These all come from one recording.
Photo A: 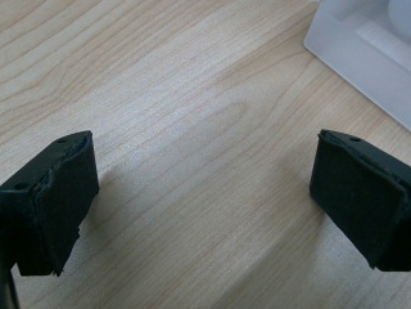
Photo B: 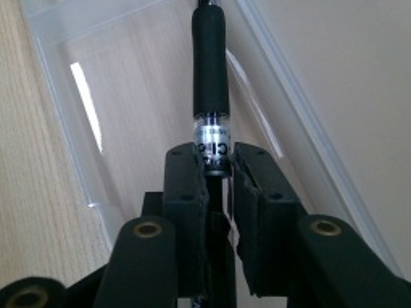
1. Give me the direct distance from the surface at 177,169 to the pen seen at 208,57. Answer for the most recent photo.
approx 3.8 cm
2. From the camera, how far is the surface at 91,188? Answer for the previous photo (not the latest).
About 8.9 cm.
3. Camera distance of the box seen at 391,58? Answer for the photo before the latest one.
About 11.1 cm from the camera.
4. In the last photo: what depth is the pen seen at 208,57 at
That's 10.4 cm.
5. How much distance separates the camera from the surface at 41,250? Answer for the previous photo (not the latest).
About 6.2 cm.
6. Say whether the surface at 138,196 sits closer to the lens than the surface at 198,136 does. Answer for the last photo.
No.
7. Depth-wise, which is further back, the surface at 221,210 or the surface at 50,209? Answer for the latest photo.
It would be the surface at 50,209.
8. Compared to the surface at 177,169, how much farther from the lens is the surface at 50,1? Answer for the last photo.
The surface at 50,1 sits 5.6 cm further back.
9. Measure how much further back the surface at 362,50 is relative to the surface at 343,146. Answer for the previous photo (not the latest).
My estimate is 3.3 cm.
